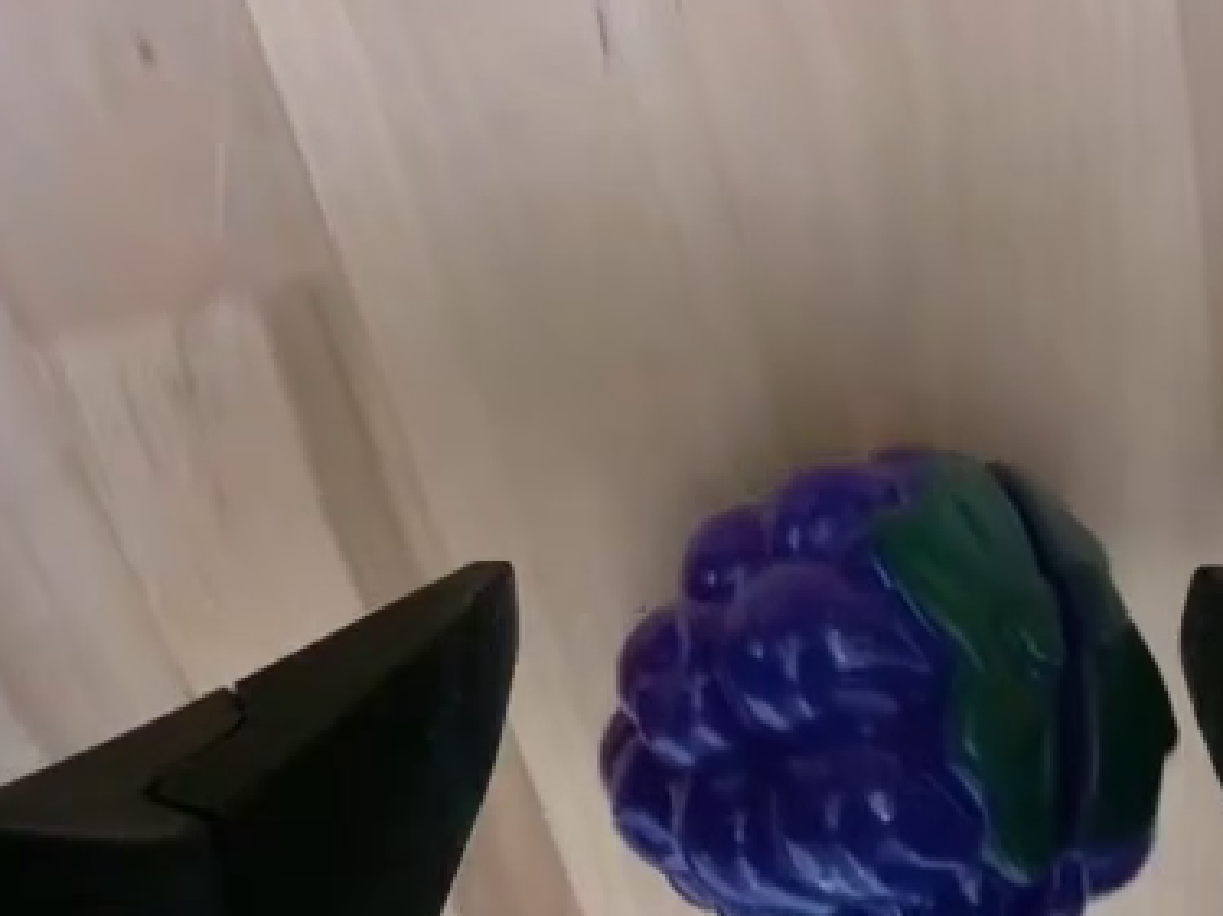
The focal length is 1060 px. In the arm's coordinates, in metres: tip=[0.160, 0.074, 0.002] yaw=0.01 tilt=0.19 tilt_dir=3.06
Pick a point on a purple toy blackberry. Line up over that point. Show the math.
Purple toy blackberry: at (885, 712)
Spot straight below the gripper: (857, 611)
Error right in the picture ~ 0.005 m
Error up in the picture ~ 0.005 m, ignoring height (the point only appears below the landing spot because of the viewpoint)
Picture right, in the arm's axes = (cos(yaw), sin(yaw)) = (cos(0.01), sin(0.01)) = (1.000, 0.010)
Picture up, in the arm's axes = (-sin(yaw), cos(yaw)) = (-0.010, 1.000)
Move = error right * picture right + error up * picture up = 0.005 * (1.000, 0.010) + 0.005 * (-0.010, 1.000) = (0.005, 0.005) m
New position = tip + move = (0.160, 0.074) + (0.005, 0.005) = (0.165, 0.079) m
Length of the move = sqrt(0.005**2 + 0.005**2) = 0.007 m
Lined up before moving (within 0.02 m)? 0.007 < 0.02, so yes
